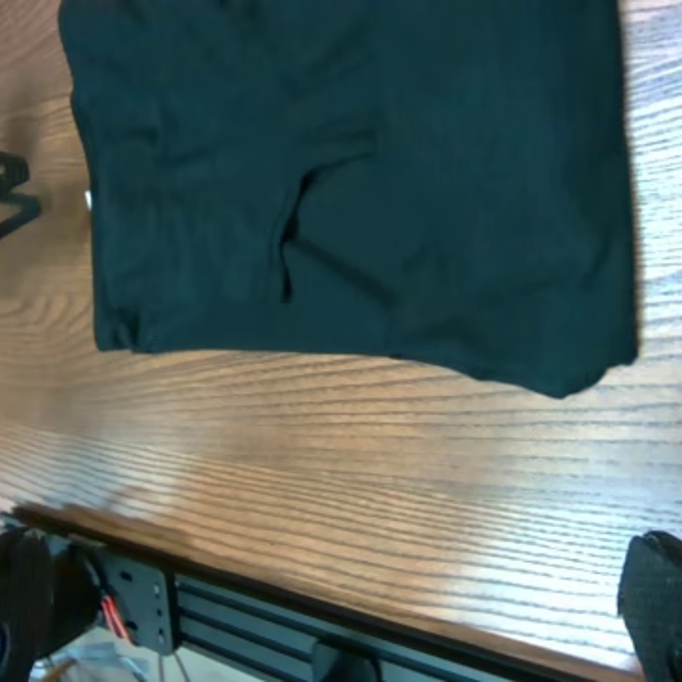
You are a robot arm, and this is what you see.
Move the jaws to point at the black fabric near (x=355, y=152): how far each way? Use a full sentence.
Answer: For the TCP to aim directly at the black fabric, the required in-plane correction is 0.009 metres right and 0.024 metres up.
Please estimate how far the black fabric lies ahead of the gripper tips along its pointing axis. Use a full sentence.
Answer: The approach depth from the fingertips to the black fabric is about 0.275 metres.
